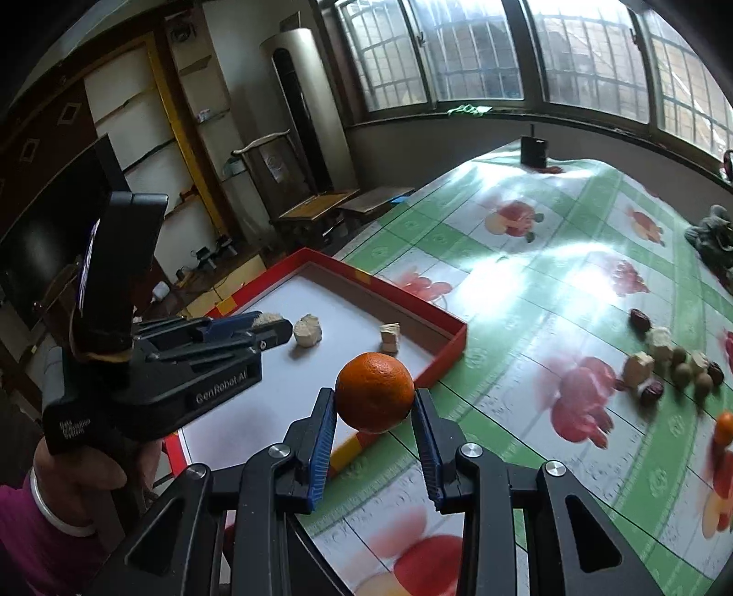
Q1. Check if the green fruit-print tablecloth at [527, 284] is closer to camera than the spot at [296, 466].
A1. no

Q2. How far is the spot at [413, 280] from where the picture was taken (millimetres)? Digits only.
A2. 331

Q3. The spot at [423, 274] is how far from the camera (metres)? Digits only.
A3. 0.33

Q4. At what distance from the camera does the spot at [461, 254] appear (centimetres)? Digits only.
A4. 34

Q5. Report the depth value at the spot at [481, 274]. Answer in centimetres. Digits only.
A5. 31

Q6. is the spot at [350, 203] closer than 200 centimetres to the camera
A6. yes

